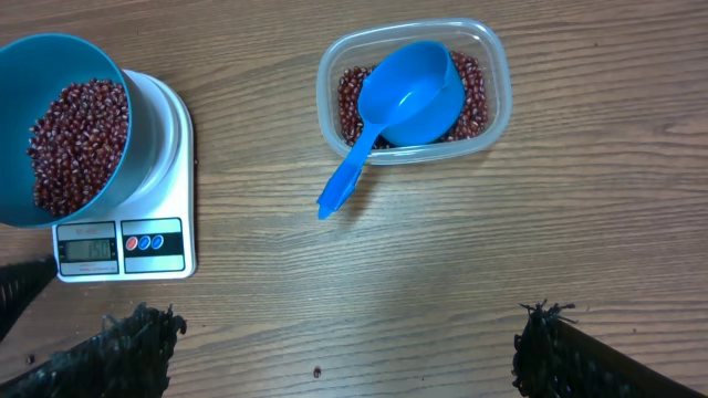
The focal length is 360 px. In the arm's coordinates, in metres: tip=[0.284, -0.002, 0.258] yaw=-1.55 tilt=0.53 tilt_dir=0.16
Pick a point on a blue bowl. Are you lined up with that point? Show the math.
Blue bowl: at (52, 60)
Where the gripper would land: (374, 257)
Gap right in the image ≈ -0.296 m
Gap up in the image ≈ 0.183 m
Image right, in the arm's axes = (cos(yaw), sin(yaw)) = (cos(-1.55), sin(-1.55)) = (0.021, -1.000)
Image up, in the arm's axes = (-sin(yaw), cos(yaw)) = (1.000, 0.021)
Move = gap right * image right + gap up * image up = -0.296 * (0.021, -1.000) + 0.183 * (1.000, 0.021) = (0.177, 0.300) m
Goal = tip + move = (0.284, -0.002) + (0.177, 0.300) = (0.461, 0.298) m
Length of the move = sqrt(0.177^2 + 0.300^2) = 0.348 m
Lined up (within 0.02 m)? 0.348 >= 0.02, so no
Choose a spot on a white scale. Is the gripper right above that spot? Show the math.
White scale: at (131, 244)
Where the gripper would land: (374, 257)
Gap right in the image ≈ -0.252 m
Gap up in the image ≈ 0.011 m
Image right, in the arm's axes = (cos(yaw), sin(yaw)) = (cos(-1.55), sin(-1.55)) = (0.021, -1.000)
Image up, in the arm's axes = (-sin(yaw), cos(yaw)) = (1.000, 0.021)
Move = gap right * image right + gap up * image up = -0.252 * (0.021, -1.000) + 0.011 * (1.000, 0.021) = (0.006, 0.252) m
Goal = tip + move = (0.284, -0.002) + (0.006, 0.252) = (0.290, 0.250) m
Length of the move = sqrt(0.006^2 + 0.252^2) = 0.252 m
Lined up (within 0.02 m)? 0.252 >= 0.02, so no
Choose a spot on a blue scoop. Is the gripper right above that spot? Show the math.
Blue scoop: at (412, 97)
Where the gripper would land: (374, 257)
Gap right in the image ≈ 0.037 m
Gap up in the image ≈ 0.153 m
Image right, in the arm's axes = (cos(yaw), sin(yaw)) = (cos(-1.55), sin(-1.55)) = (0.021, -1.000)
Image up, in the arm's axes = (-sin(yaw), cos(yaw)) = (1.000, 0.021)
Move = gap right * image right + gap up * image up = 0.037 * (0.021, -1.000) + 0.153 * (1.000, 0.021) = (0.154, -0.034) m
Goal = tip + move = (0.284, -0.002) + (0.154, -0.034) = (0.438, -0.036) m
Length of the move = sqrt(0.154^2 + (-0.034)^2) = 0.158 m
Lined up (within 0.02 m)? 0.158 >= 0.02, so no
